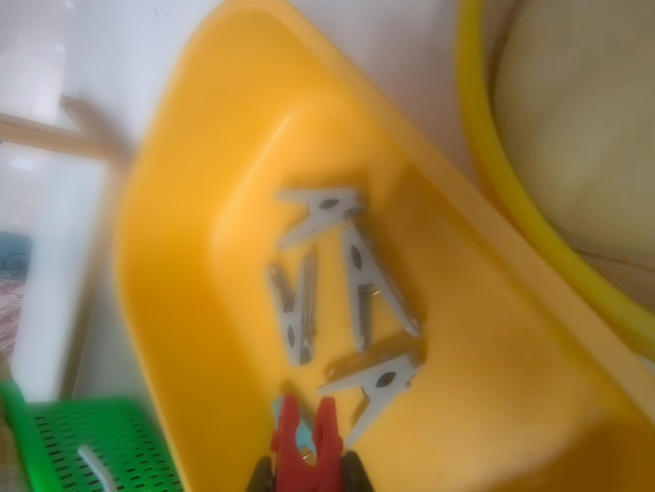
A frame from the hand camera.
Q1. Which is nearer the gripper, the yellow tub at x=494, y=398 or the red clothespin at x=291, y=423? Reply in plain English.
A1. Go with the red clothespin.

